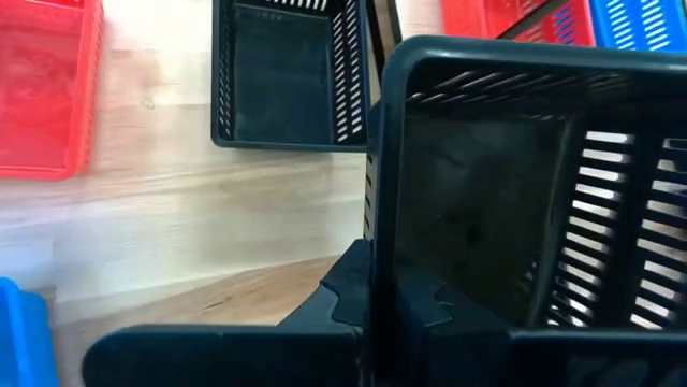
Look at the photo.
### Camera-to-spot at pixel (541, 96) range (cm)? Number only.
11.0

### The spot at pixel (291, 267) or the spot at pixel (643, 339), farther from camera?
spot at pixel (291, 267)

### Quick one: depth of the spot at pixel (221, 95) (cm)? Number only.
24.1

### Along the viewing direction, how far away is the spot at pixel (90, 159) (cm)? Number only.
25.0

